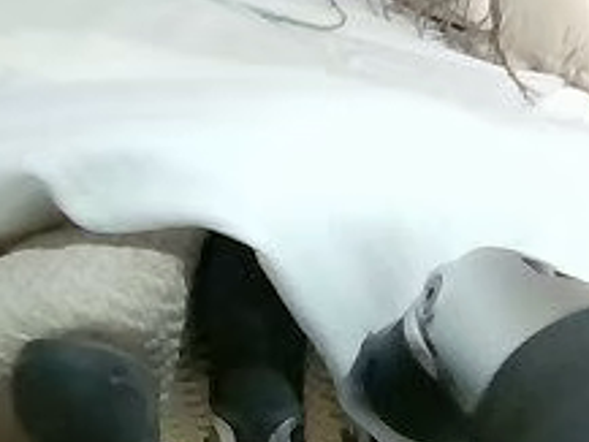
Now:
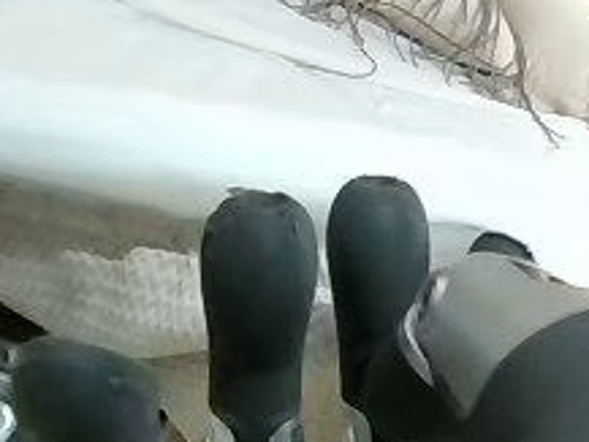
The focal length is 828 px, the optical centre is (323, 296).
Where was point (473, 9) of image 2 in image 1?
out of view
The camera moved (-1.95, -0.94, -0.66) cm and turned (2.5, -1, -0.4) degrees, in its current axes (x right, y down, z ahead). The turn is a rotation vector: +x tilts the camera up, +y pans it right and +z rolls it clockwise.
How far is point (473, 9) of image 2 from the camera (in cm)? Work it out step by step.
Same point in image 1: out of view, so can't triangulate
Depth ≈ 134.7 cm
